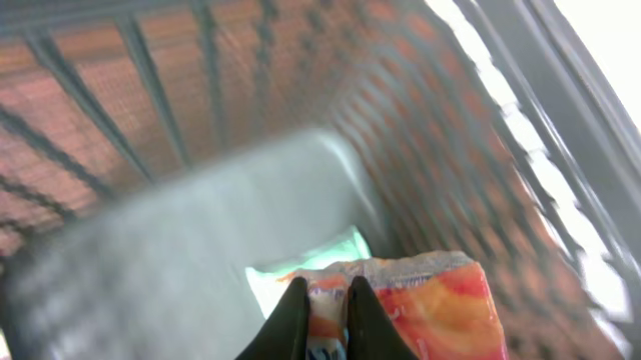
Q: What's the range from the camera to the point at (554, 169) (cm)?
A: 19.9 cm
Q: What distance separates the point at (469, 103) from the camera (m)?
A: 0.237 m
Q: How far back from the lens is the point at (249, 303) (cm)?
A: 32.6 cm
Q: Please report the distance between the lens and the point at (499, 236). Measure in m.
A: 0.250 m
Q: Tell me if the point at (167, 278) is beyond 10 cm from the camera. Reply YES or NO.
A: YES
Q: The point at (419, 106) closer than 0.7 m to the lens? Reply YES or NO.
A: YES
